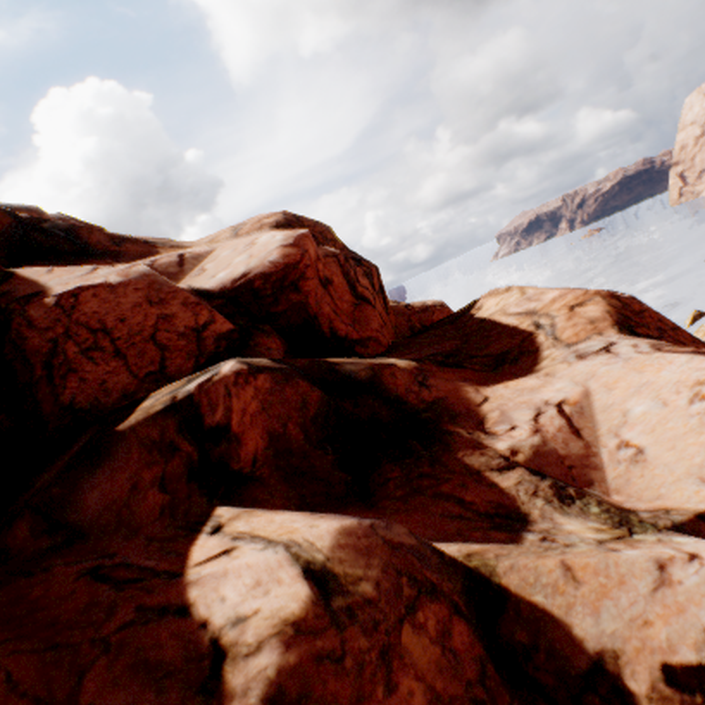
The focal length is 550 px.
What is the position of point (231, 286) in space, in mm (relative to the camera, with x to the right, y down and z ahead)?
(-3939, -2183, 18905)

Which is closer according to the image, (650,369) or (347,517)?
(347,517)

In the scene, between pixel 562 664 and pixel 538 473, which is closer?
pixel 562 664

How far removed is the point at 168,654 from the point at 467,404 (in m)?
10.3

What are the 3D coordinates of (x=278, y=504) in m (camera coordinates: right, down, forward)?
(-1.40, 2.98, 10.99)

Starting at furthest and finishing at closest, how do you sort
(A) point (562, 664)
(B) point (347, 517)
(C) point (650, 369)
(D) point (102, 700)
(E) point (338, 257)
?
(E) point (338, 257) → (C) point (650, 369) → (B) point (347, 517) → (A) point (562, 664) → (D) point (102, 700)

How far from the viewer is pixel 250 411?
1186 centimetres

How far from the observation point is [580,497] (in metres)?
10.7

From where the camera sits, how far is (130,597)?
7.50 meters

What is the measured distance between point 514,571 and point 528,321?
12068 mm

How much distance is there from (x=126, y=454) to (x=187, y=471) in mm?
1168

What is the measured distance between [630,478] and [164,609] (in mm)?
9630

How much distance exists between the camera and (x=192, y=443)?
11.2 meters

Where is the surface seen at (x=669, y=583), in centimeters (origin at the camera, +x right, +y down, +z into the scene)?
(463, 336, 763)

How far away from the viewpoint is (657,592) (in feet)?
24.9

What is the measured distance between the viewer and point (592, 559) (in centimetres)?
817

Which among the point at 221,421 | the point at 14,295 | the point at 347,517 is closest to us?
the point at 347,517

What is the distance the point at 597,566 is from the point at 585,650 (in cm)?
127

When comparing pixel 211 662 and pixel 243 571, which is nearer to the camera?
pixel 211 662

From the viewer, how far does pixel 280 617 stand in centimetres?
667

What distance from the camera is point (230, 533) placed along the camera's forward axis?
28.8 ft

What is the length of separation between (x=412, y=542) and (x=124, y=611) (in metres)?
3.94

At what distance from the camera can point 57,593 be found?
8161 mm
